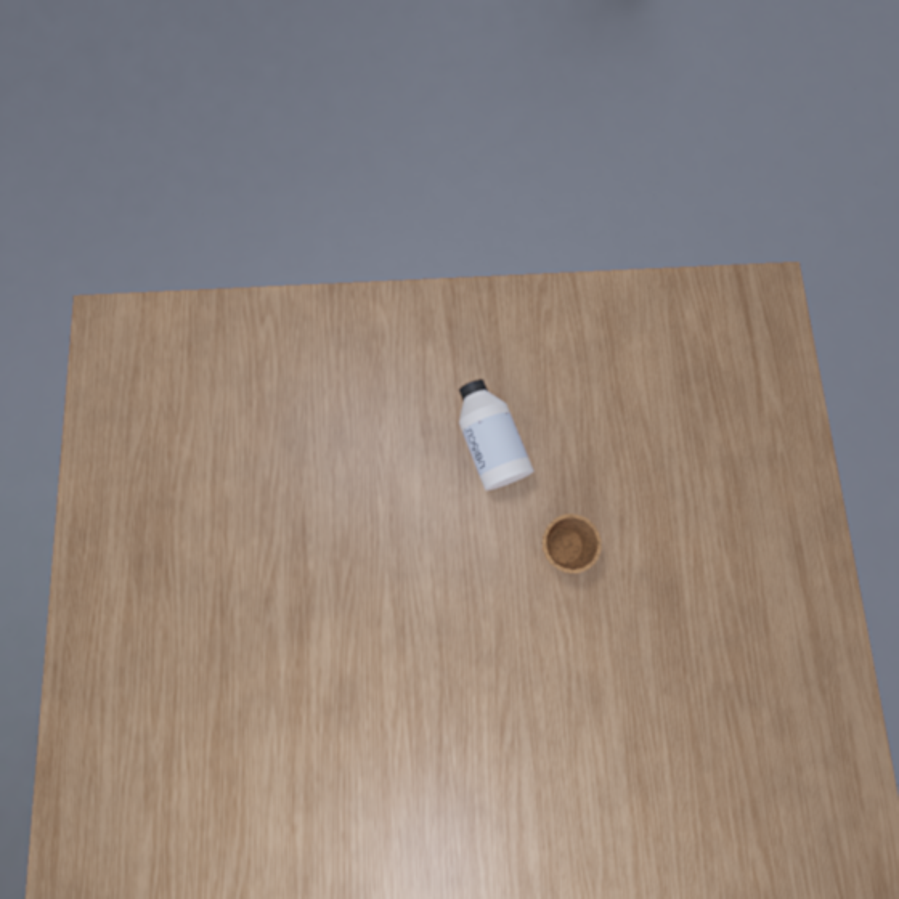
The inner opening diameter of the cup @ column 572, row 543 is 53 mm.
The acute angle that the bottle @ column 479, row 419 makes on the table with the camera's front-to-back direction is 21°.
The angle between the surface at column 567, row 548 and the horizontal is 0°.
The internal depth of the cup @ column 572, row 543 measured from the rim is 42 mm.
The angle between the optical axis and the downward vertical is 12°.
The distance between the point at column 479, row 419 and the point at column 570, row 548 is 173 mm.
